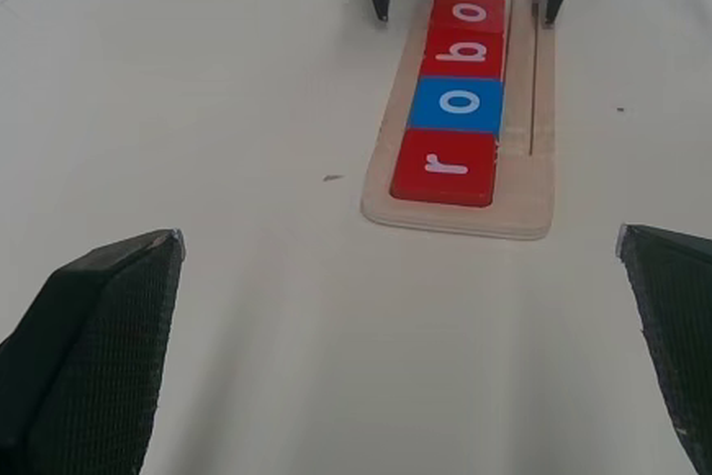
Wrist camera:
Input: Compared to 3 inches, is the blue block located at (449, 104) wider? Reply YES or NO.
Output: NO
Input: Camera distance of the blue block located at (449, 104)?
Output: 10.7 inches
